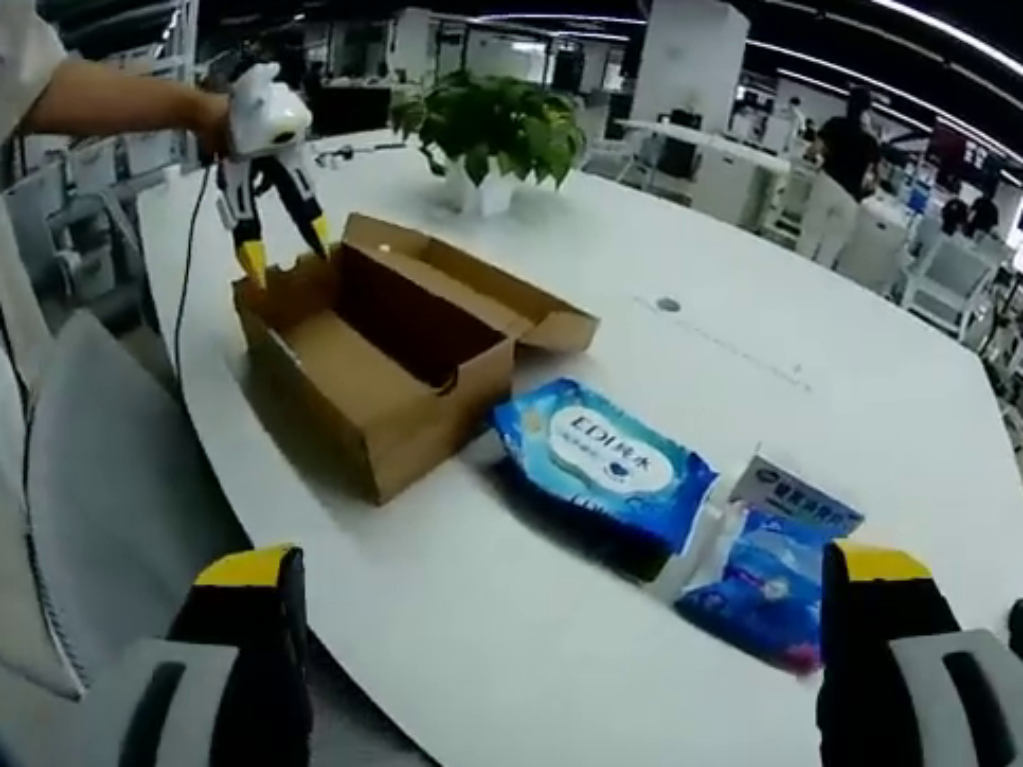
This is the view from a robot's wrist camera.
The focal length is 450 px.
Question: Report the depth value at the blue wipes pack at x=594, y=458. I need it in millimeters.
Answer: About 337 mm.

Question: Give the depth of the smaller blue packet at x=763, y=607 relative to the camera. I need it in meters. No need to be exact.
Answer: Roughly 0.24 m.

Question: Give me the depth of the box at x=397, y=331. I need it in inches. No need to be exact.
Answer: That's 18 in.

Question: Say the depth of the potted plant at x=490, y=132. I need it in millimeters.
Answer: The depth is 723 mm.

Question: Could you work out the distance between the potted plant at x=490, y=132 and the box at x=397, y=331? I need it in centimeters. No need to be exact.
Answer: 46 cm

